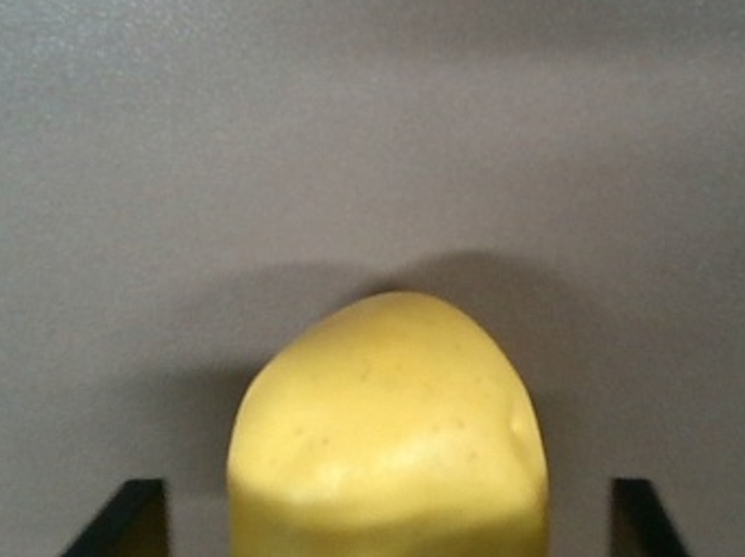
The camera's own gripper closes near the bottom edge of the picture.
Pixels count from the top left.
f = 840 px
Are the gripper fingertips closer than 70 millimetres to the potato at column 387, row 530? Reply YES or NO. YES.
